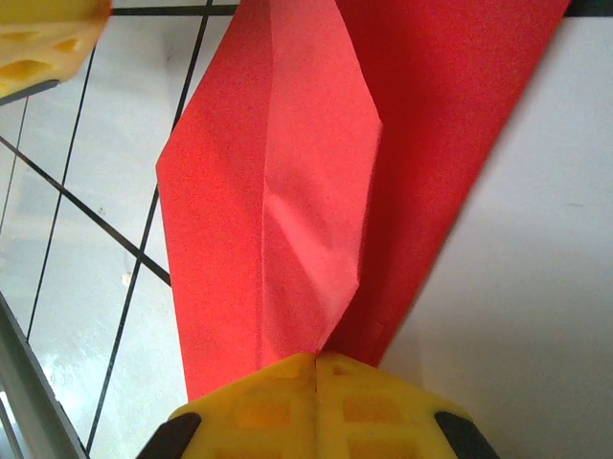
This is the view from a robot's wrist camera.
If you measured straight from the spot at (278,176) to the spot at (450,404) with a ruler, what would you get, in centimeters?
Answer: I'd say 6.9cm.
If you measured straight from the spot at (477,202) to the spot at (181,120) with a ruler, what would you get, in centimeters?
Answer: I'd say 11.3cm.
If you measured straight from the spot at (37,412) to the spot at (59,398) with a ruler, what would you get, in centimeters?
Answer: I'd say 4.1cm.
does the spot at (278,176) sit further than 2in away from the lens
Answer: yes
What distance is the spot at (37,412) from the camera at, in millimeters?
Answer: The spot at (37,412) sits about 221mm away.
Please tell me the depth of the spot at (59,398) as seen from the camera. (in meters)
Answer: 0.197m or so.
